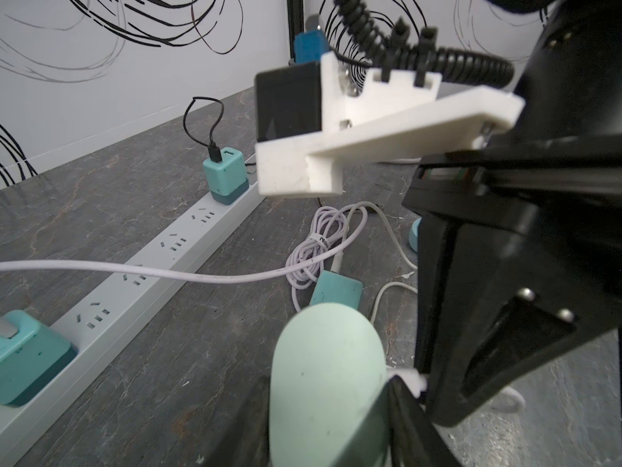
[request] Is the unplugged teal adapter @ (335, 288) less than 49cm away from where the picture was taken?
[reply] yes
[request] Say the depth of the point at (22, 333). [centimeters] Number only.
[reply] 17.2
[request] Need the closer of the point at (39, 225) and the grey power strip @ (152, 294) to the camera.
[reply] grey power strip @ (152, 294)
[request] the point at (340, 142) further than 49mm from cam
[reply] yes
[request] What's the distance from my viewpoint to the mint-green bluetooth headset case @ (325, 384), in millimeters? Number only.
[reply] 82
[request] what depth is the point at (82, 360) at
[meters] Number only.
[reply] 0.209
